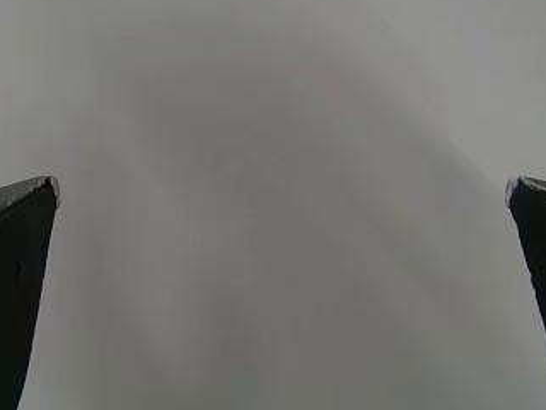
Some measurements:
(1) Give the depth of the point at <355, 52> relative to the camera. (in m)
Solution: about 0.154 m
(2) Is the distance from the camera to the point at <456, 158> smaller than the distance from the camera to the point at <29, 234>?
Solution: no
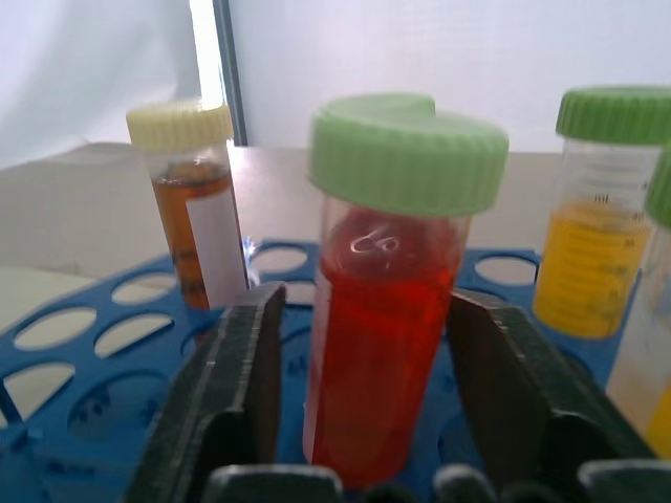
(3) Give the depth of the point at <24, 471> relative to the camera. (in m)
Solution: about 0.107 m
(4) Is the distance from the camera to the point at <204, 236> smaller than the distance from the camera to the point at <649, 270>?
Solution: no
